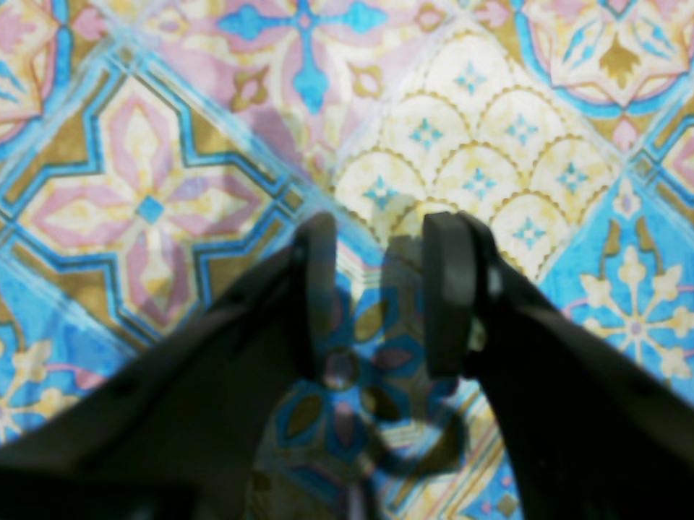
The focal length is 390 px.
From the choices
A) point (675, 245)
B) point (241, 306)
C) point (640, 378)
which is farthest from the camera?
point (675, 245)

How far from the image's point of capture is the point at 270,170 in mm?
150

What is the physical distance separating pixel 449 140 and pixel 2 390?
0.615ft

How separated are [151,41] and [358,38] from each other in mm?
74

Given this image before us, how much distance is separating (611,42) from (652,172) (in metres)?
0.055

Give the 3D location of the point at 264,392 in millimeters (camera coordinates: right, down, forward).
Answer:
(-19, 30, 92)

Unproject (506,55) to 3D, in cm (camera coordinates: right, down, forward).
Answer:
(6.2, -7.9, 14.6)

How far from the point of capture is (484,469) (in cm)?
14.9

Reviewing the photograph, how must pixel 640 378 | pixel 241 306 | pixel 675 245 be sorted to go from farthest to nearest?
pixel 675 245 > pixel 241 306 > pixel 640 378

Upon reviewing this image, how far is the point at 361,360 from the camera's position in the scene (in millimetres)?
151

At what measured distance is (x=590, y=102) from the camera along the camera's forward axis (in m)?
0.146

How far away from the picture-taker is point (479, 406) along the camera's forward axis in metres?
0.149

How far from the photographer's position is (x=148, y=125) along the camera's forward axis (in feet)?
0.494

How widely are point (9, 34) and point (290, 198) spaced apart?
111 millimetres

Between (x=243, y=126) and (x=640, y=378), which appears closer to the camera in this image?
(x=640, y=378)

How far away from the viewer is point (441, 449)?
14.9 centimetres

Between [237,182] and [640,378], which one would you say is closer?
[640,378]

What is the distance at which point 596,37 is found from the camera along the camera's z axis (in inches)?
5.71

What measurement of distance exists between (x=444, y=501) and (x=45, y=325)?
16.2 centimetres

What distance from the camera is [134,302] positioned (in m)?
0.152

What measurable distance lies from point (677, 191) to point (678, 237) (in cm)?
1.9

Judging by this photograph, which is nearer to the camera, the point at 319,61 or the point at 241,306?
the point at 241,306

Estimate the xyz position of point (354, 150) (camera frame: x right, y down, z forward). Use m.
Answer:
(0.003, -0.041, 0.149)
